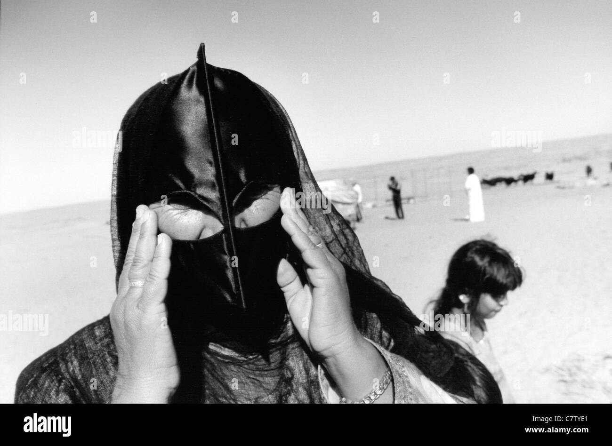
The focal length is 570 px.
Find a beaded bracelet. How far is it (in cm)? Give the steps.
Pixel: (373, 393)
Endpoints: (341, 403), (390, 380)
Apparent size = √((390 − 341)² + (403 − 380)²) = 54 px
True size ≈ 5.5 cm
Depth = focal length × true size / apparent size = 570 × 5.5 / 54 = 58.1 cm
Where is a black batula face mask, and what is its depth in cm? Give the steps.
Pixel: (218, 174)
Endpoints: (201, 47), (230, 338)
Apparent size = √((230 − 201)² + (338 − 47)²) = 292 px
True size ≈ 29.9 cm
Depth = focal length × true size / apparent size = 570 × 29.9 / 292 = 58.4 cm
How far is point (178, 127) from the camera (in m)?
0.578
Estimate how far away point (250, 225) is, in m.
0.592
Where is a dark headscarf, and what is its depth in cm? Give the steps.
Pixel: (291, 167)
Endpoints: (135, 103), (478, 400)
Apparent size = √((478 − 135)² + (400 − 103)²) = 454 px
True size ≈ 51.2 cm
Depth = focal length × true size / apparent size = 570 × 51.2 / 454 = 64.3 cm
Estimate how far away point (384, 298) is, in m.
0.702
